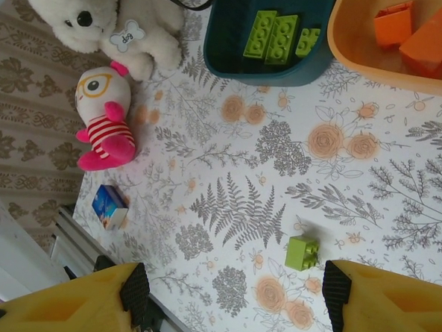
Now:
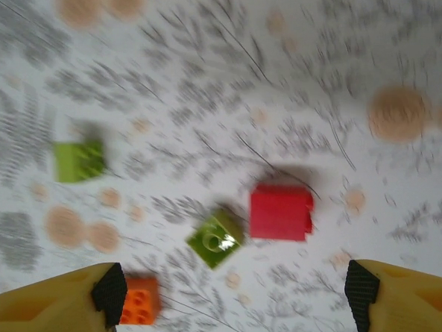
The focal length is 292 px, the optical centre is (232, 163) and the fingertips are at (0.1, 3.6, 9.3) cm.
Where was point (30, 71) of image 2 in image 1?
[277, 178]
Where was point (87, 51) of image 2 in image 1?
[324, 174]
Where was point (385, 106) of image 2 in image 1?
out of view
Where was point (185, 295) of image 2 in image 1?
out of view
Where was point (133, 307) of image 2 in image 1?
out of view
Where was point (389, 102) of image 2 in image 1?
out of view
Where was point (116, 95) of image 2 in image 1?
[339, 211]
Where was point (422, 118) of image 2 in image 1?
out of view
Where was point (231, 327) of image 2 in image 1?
out of view
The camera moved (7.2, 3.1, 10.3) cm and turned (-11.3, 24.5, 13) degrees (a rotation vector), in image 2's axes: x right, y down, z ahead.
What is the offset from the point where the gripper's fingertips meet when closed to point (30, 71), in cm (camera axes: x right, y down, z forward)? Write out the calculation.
Same point in image 1: (277, 178)
Lens distortion: small
Corrected for the turn = (277, 178) rotated by (11.3, -24.5, -13) degrees = (146, 123)
Disparity in x = 146 − 30 = 116 px
Pixels from centre = 146 − 232 = -86 px
Depth = (focal length × move right − pixels from centre × move ahead) / disparity = (292 × 7.2 − (-86) × 10.3) / 116 = (2102.4 − (-885.8)) / 116 = 2988.2 / 116 = 25.8 cm
Right of the camera ≈ -18.2 cm
Down from the camera ≈ -8.2 cm
From the fingertips = (right, down, depth) − fingertips = (-18.2, -8.2, 25.8) − (0.1, 3.6, 9.3) = (-18.3, -11.8, 16.5) cm
If I closed now, would that point be between the fingertips? no
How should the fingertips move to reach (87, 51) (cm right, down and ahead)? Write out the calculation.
Same point in image 1: (324, 174)
Lens distortion: small
Corrected for the turn = (324, 174) rotated by (11.3, -24.5, -13) degrees = (191, 110)
Disparity in x = 191 − 87 = 104 px
Pixels from centre = 191 − 232 = -41 px
Depth = (focal length × move right − pixels from centre × move ahead) / disparity = (292 × 7.2 − (-41) × 10.3) / 104 = (2102.4 − (-422.3)) / 104 = 2524.7 / 104 = 24.3 cm
Right of the camera ≈ -12.3 cm
Down from the camera ≈ -9.5 cm
From the fingertips = (right, down, depth) − fingertips = (-12.3, -9.5, 24.3) − (0.1, 3.6, 9.3) = (-12.4, -13.1, 15.0) cm
If I closed now, would that point be between the fingertips? no
